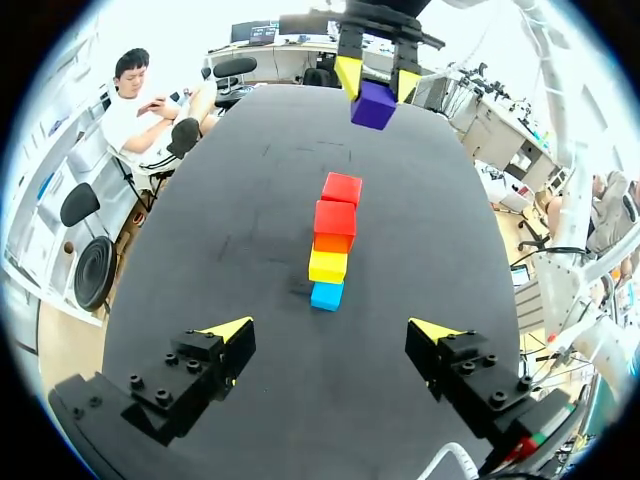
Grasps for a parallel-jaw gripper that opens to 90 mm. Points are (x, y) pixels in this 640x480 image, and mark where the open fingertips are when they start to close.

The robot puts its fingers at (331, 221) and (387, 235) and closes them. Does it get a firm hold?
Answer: No

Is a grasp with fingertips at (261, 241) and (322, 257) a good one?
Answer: No

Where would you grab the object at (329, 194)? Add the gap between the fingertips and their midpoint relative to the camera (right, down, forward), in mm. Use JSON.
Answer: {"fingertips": [[302, 225], [361, 237]], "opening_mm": 54, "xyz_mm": [2, -12, 189]}

